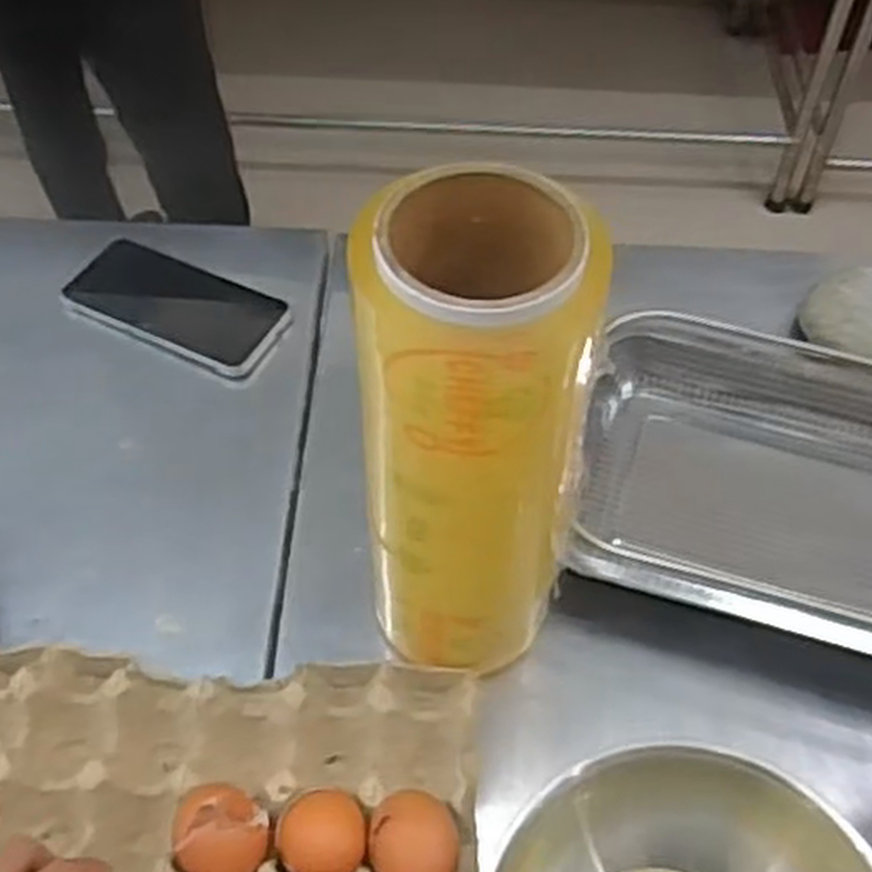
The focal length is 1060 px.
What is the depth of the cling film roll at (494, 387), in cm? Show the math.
Opposite edges: (478, 164), (478, 675)
Physical span ≈ 26.0 cm
Span in the image = 675 − 164 = 511 px
Depth = focal length × physical span / span in the image = 1060 × 26.0 / 511 = 53.9 cm
